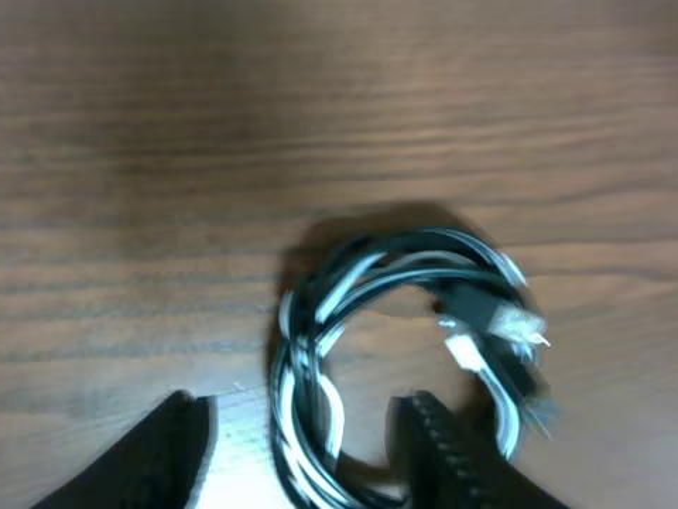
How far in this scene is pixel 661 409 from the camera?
242mm

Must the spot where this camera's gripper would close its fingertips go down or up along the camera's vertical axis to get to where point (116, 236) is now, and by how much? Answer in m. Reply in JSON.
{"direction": "up", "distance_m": 0.040}

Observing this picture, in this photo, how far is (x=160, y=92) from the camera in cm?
16.6

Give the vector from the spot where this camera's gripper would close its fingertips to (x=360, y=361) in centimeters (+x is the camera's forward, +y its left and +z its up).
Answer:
(9.8, -1.7, -1.0)

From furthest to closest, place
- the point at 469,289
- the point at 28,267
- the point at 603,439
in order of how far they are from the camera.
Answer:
the point at 603,439 → the point at 469,289 → the point at 28,267

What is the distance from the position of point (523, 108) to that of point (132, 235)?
6.96 inches

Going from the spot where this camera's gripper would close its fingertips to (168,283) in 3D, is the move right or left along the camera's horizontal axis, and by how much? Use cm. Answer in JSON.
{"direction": "left", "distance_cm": 5.6}

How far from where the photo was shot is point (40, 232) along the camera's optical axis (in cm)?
15.5

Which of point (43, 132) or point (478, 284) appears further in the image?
point (478, 284)

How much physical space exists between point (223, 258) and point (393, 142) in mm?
85

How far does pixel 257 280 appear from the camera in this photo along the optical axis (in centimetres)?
17.9

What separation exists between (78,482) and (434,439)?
0.175ft

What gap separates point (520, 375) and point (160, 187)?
15.8 centimetres

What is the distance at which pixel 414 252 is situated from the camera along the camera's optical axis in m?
0.183

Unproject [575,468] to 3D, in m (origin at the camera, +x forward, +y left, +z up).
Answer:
(0.227, -0.113, -0.102)

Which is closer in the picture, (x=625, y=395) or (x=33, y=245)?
(x=33, y=245)

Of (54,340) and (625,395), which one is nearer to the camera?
(54,340)

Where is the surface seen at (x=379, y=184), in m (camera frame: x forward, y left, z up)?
(0.193, -0.016, 0.029)

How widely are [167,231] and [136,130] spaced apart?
3.9cm

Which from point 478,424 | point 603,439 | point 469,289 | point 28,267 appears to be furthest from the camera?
point 603,439

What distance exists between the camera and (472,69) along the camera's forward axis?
20.5 centimetres

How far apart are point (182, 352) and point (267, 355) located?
3.3 cm

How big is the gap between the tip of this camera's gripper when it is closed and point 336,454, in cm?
10.4

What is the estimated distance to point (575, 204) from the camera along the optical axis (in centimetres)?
22.3

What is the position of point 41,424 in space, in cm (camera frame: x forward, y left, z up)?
(15.6, 10.7, -6.1)

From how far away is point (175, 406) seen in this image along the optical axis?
0.082 meters

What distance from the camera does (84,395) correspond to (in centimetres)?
16.0
